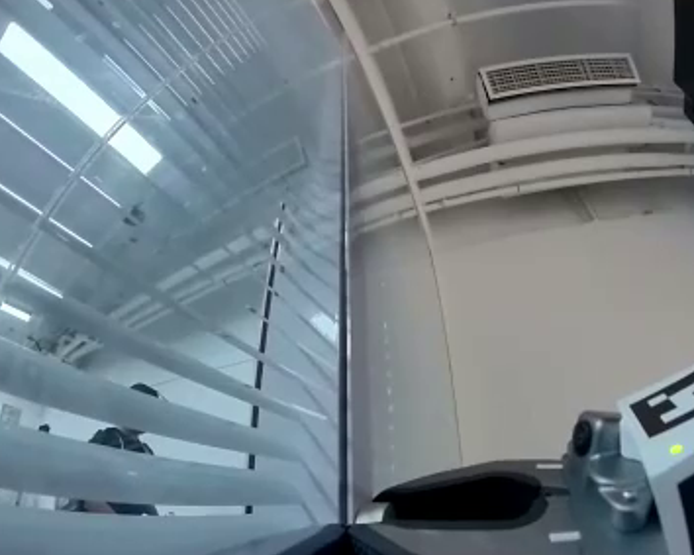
Measured from the camera, pixel column 459, row 106 is 1.90 meters away.
Between pixel column 545, row 452 and pixel column 565, row 210, the one lying at greater depth is pixel column 565, row 210.
The camera depth at pixel column 453, row 367 is 1.40 meters.
The camera is separated from pixel column 577, row 399 by 1.09 meters.
